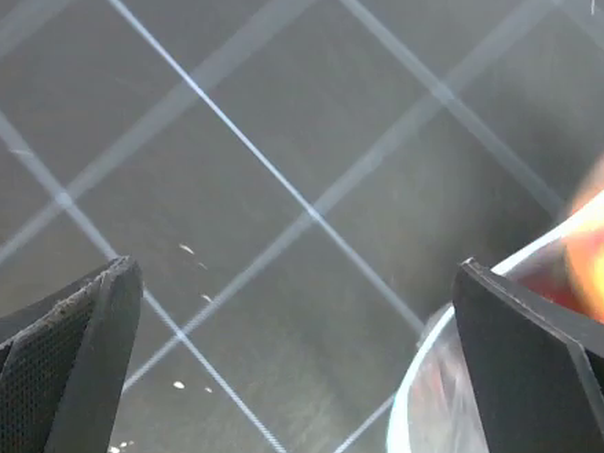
The spot at x=469, y=452 appears at a camera distance of 304 mm.
The z-distance from the camera to the spot at x=88, y=61 is 340 mm.
Between the spot at x=534, y=358 and the spot at x=216, y=434, the one that comes first in depth is the spot at x=534, y=358.
